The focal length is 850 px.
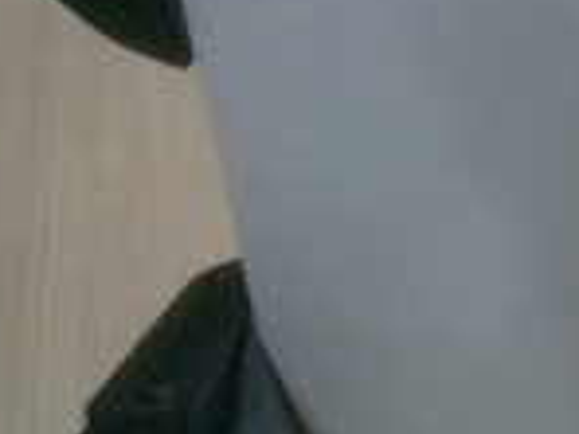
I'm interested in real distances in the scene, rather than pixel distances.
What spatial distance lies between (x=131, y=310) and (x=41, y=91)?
0.102 metres

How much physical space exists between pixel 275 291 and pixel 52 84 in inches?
9.28

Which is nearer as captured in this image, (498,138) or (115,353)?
(498,138)

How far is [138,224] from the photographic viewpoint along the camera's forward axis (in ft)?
0.754

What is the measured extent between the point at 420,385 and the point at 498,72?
2.2 cm

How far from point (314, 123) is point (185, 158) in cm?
20.0

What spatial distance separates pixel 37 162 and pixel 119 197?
3.0 centimetres

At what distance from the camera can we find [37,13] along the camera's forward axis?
1.046ft

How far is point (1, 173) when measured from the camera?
252mm

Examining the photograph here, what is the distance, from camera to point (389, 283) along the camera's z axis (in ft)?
0.178

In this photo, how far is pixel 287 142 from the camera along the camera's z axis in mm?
55

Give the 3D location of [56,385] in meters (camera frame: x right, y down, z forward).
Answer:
(-0.049, 0.036, 0.194)

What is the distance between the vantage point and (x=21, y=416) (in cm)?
18.9

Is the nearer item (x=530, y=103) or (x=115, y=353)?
(x=530, y=103)

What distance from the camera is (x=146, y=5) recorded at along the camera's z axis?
0.071m

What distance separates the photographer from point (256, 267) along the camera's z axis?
2.56 inches

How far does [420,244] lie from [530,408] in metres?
0.014

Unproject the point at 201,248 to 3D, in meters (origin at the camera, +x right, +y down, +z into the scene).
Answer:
(-0.021, 0.008, 0.221)

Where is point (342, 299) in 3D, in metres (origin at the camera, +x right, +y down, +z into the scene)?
(0.004, 0.006, 0.057)

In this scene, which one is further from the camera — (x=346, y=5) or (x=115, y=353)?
(x=115, y=353)

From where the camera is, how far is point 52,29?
30.9cm
